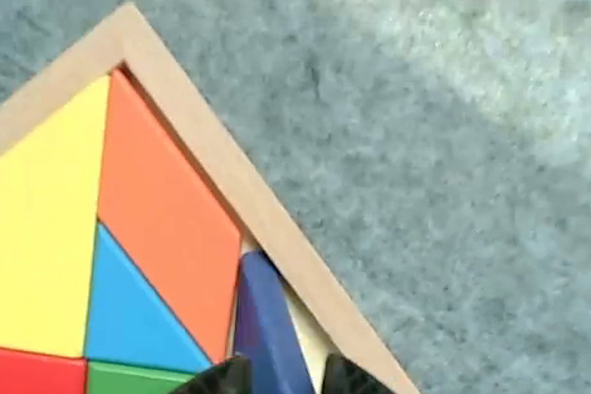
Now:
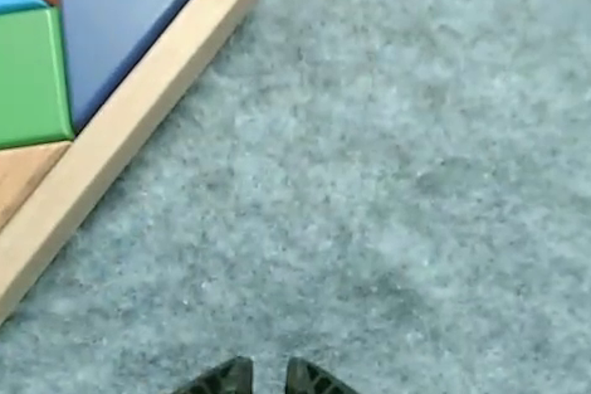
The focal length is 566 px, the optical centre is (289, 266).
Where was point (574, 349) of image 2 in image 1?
out of view
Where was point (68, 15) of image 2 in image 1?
hidden
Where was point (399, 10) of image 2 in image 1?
out of view
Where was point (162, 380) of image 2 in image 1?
out of view
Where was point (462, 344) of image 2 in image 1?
out of view
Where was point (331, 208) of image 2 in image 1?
out of view
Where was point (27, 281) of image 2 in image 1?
out of view
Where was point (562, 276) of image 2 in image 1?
out of view
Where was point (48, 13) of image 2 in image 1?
hidden
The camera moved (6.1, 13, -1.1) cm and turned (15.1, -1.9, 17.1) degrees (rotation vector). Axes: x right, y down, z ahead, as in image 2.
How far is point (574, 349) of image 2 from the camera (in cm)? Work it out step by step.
Match in image 1: out of view, so can't triangulate
Estimated depth ≈ 13.3 cm
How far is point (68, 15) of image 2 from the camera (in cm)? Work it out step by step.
Match in image 1: hidden, so can't triangulate
Estimated depth ≈ 13.9 cm
